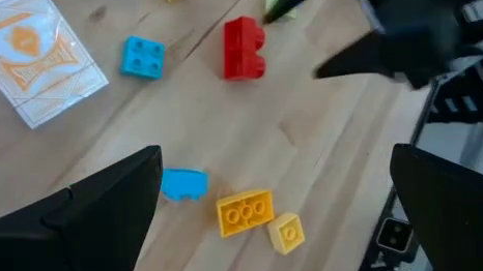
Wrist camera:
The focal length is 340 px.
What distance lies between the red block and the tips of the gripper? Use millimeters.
249

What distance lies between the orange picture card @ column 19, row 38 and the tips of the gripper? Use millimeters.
232

